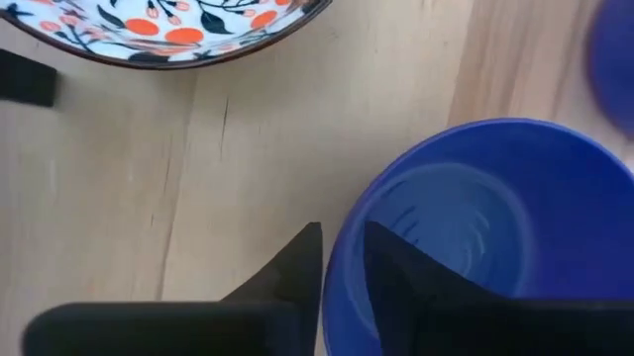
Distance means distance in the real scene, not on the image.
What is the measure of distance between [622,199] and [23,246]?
22.5 cm

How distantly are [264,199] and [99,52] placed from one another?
80 mm

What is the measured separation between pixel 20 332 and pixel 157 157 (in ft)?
0.307

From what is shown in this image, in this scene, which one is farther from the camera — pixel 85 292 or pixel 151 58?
pixel 85 292

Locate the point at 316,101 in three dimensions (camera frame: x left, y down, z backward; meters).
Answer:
(-0.001, -0.034, -0.139)

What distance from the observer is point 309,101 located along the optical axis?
0.455ft

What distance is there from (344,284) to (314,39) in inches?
4.01

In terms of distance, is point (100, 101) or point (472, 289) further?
point (100, 101)

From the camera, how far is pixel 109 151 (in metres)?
0.132

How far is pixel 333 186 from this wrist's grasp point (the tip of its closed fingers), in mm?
37

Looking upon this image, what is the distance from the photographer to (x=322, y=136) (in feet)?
0.461

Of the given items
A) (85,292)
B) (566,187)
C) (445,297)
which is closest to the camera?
(445,297)

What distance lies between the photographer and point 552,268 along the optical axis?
12.7cm

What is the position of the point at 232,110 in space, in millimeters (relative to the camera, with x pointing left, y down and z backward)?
(35, -30, -136)

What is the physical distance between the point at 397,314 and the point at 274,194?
0.079 m

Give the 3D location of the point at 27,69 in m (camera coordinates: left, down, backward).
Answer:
(0.112, -0.043, -0.123)

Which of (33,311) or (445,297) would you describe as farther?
(33,311)

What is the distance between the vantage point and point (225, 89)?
13.5 centimetres

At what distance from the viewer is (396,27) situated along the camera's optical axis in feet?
0.460

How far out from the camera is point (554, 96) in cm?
15.0

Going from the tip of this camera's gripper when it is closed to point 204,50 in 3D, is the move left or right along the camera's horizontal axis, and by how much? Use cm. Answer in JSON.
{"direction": "left", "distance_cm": 4.0}

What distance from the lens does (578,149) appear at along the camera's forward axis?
103 mm

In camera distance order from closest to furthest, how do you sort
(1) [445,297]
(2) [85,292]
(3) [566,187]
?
(1) [445,297], (3) [566,187], (2) [85,292]

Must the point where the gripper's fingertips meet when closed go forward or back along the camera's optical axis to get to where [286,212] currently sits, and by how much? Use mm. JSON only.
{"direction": "forward", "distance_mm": 32}

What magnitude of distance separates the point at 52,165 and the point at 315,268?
0.124 metres

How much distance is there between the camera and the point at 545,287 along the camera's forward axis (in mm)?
130

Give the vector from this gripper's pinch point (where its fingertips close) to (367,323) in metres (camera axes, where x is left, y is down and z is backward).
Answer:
(-0.010, 0.039, -0.018)
